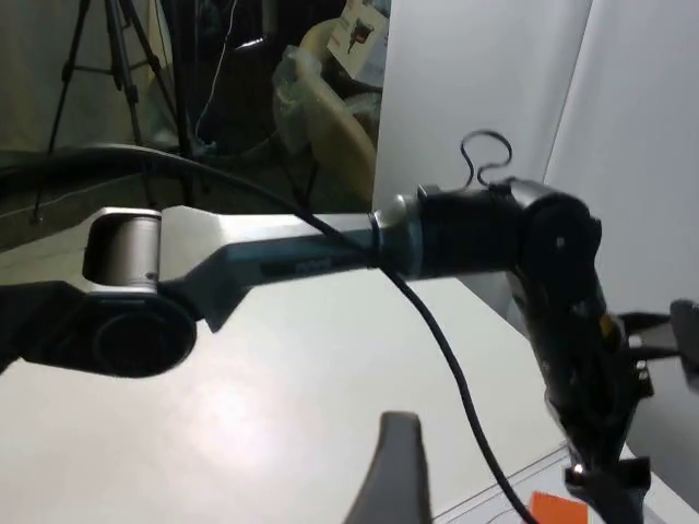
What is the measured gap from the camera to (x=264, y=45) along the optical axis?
112.39 inches

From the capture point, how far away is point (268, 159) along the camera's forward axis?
124.27 inches

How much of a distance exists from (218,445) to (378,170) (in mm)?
697

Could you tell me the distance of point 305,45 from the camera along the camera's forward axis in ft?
7.305

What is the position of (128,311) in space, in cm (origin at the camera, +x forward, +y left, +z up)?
(32.7, 10.8, -1.5)

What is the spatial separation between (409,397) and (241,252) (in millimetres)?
516

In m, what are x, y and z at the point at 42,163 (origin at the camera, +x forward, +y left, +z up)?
(2.556, 1.165, 0.449)

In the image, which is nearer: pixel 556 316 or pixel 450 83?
pixel 556 316

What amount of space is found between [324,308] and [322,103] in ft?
4.165

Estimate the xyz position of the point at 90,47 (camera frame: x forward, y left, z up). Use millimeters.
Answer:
(2329, 895, 811)

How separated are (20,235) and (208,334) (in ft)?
6.007

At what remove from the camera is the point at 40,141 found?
2.498 m

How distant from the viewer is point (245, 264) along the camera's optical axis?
1.171 feet

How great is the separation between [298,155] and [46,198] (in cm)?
106.3

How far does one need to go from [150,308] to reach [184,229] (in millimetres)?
60

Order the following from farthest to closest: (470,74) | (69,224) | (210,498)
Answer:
(69,224) > (470,74) > (210,498)

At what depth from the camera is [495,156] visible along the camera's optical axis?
97.0 centimetres

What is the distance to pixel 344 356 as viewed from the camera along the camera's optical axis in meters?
0.881

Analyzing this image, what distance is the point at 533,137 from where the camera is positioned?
896mm

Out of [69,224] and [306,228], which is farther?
[69,224]

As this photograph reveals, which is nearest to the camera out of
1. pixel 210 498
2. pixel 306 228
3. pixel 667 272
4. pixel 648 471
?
pixel 306 228

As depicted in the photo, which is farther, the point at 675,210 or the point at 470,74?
the point at 470,74

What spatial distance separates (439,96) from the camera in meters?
1.050
